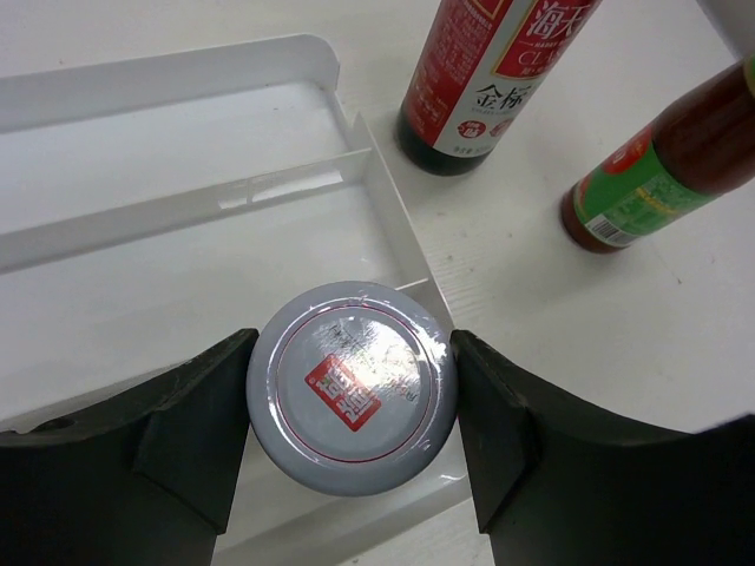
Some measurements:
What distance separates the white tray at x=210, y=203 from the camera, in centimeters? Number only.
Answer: 24.4
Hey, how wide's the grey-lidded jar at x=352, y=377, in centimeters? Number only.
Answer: 5.9
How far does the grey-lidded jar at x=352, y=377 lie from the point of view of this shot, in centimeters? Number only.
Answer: 12.8
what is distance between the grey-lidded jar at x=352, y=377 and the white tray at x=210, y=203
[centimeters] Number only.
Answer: 15.7
